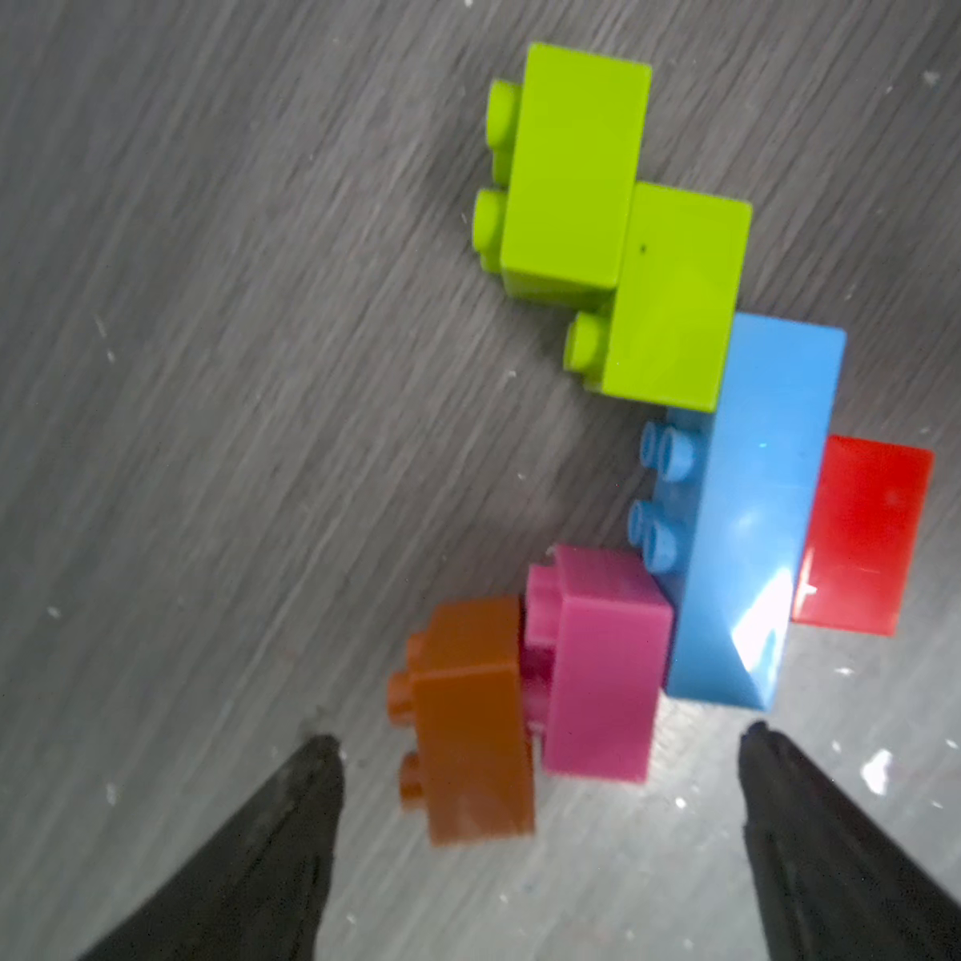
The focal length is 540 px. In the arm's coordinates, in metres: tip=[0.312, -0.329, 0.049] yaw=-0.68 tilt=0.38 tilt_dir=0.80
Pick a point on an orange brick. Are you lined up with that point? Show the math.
Orange brick: at (471, 723)
Where the gripper would land: (531, 770)
Gap right in the picture ≈ -0.010 m
Gap up in the picture ≈ 0.010 m
Picture right, in the arm's axes = (cos(yaw), sin(yaw)) = (cos(-0.68), sin(-0.68)) = (0.778, -0.629)
Picture up, in the arm's axes = (-sin(yaw), cos(yaw)) = (0.629, 0.778)
Move = gap right × picture right + gap up × picture up = -0.010 × (0.778, -0.629) + 0.010 × (0.629, 0.778) = (-0.001, 0.014) m
Target = tip + move = (0.312, -0.329) + (-0.001, 0.014) = (0.311, -0.315) m
Distance to move = √((-0.001)² + 0.014²) = 0.014 m
Lined up (within 0.02 m)? 0.014 < 0.02, so yes
